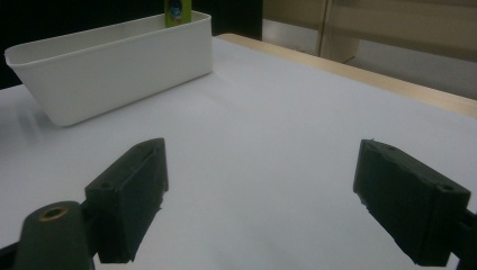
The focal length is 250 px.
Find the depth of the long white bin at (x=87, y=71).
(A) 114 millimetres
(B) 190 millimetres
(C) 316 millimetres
C
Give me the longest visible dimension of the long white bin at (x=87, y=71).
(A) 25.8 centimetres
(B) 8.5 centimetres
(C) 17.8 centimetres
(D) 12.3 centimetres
A
